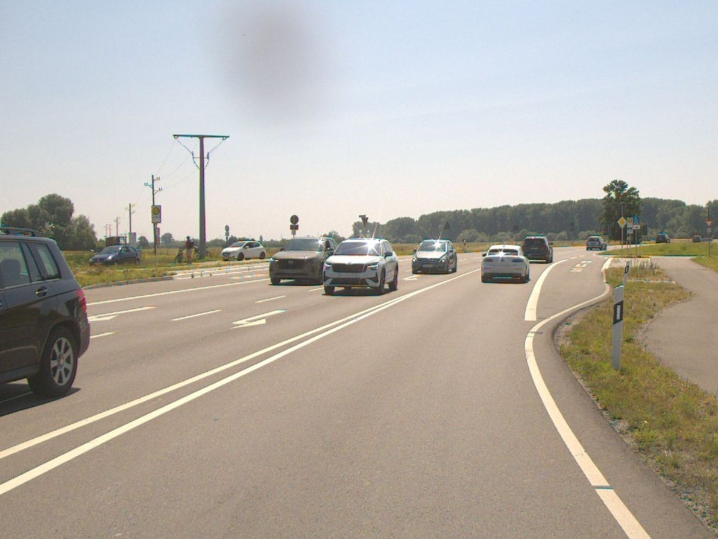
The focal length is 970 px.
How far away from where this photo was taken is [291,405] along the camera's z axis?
9698 mm

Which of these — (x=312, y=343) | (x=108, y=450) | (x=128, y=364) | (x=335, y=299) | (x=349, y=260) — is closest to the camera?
(x=108, y=450)

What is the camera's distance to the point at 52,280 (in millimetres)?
10488

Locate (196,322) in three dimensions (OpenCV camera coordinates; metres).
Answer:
(-3.25, 1.00, 19.96)

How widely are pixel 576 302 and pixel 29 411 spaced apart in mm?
19662

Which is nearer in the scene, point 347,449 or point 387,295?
point 347,449

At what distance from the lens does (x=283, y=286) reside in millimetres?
34436

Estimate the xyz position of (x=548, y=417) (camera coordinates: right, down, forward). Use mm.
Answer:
(1774, 1321, 8999)

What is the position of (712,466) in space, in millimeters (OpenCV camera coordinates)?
(2567, 1369, 6914)

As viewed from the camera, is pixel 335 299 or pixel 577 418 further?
pixel 335 299

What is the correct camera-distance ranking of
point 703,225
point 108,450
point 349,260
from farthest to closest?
point 703,225 → point 349,260 → point 108,450

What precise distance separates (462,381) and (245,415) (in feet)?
10.1

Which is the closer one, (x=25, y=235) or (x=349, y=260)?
(x=25, y=235)

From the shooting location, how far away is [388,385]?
10944 millimetres

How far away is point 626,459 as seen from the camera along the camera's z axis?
718cm

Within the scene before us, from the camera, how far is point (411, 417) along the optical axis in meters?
8.88

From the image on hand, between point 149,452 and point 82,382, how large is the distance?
343cm

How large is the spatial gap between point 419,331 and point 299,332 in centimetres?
235

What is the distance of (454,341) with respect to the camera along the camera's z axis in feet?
52.6

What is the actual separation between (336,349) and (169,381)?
12.5 ft

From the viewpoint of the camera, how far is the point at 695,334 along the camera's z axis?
62.7 ft

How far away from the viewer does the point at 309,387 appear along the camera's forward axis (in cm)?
1095

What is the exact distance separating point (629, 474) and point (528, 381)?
4659 millimetres
